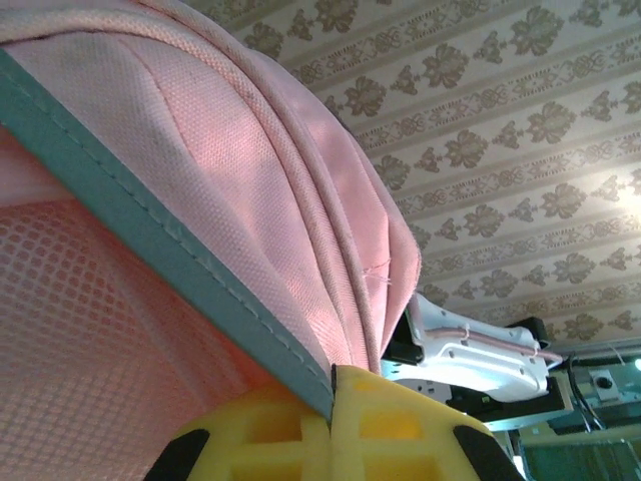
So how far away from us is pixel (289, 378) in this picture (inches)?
2.8
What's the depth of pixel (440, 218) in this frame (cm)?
73.7
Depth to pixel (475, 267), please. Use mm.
768
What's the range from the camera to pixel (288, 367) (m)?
0.070
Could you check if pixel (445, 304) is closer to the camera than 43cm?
no
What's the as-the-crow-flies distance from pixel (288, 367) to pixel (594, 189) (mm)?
762
